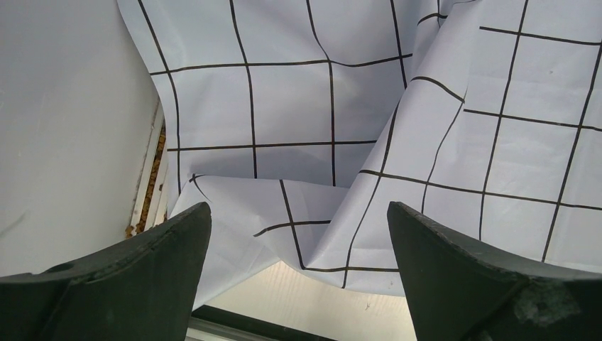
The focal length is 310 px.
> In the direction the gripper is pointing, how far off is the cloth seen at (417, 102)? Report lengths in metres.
around 0.117 metres
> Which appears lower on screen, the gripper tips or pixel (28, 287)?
pixel (28, 287)
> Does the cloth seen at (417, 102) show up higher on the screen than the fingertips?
yes
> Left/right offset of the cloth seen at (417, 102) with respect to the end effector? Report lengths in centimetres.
9.4 centimetres to the right
